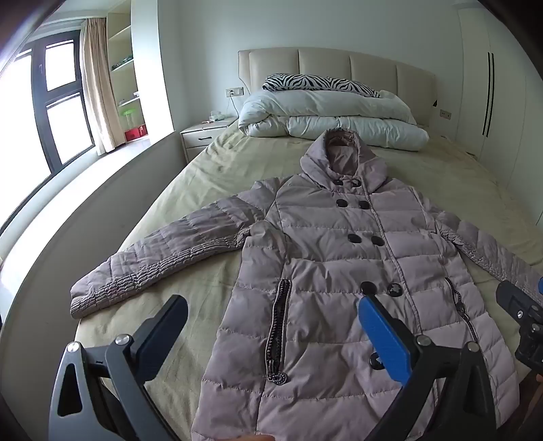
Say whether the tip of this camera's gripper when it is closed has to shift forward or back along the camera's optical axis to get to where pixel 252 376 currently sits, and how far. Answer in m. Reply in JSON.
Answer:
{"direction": "forward", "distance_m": 0.067}

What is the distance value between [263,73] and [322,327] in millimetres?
1793

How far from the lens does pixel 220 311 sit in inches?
10.83

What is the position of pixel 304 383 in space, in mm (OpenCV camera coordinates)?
(37, 166, 183)

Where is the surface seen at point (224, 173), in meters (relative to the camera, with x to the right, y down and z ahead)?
(-0.152, -0.195, 0.635)

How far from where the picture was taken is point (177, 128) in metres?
1.573

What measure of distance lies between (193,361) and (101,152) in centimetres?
223.6

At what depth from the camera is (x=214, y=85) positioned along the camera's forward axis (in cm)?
153.2

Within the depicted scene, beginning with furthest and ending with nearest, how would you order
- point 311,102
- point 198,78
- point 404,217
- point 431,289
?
point 198,78 → point 311,102 → point 404,217 → point 431,289

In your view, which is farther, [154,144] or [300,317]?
[154,144]

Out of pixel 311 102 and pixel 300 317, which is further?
pixel 311 102

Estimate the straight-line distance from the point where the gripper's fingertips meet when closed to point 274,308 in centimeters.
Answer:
14.6

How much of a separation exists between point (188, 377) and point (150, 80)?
2033 mm

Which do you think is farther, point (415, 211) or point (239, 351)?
point (415, 211)

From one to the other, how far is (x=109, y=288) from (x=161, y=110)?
1.760 metres

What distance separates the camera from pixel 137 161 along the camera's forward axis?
43.95 inches

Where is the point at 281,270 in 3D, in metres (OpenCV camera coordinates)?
(0.016, 0.056, 0.312)

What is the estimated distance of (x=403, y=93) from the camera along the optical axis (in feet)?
3.919

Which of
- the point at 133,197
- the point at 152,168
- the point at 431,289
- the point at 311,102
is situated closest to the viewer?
the point at 431,289

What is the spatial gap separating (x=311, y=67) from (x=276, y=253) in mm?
1657

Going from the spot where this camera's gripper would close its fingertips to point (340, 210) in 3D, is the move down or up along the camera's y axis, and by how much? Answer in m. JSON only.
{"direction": "up", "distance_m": 0.083}

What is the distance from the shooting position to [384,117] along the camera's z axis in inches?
29.88

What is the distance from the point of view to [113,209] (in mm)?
942

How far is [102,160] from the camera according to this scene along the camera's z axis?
1.268 metres

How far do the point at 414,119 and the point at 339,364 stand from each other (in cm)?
107.9

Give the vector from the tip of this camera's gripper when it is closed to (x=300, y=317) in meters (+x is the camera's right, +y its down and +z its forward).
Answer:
(0.038, 0.073, 0.117)

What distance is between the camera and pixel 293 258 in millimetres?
330
